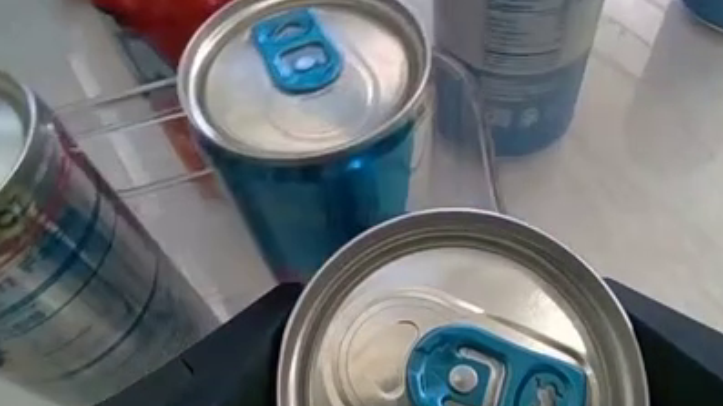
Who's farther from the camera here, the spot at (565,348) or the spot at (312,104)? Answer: the spot at (312,104)
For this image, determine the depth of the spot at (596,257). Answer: 23.9 cm
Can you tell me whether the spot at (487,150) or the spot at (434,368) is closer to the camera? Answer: the spot at (434,368)
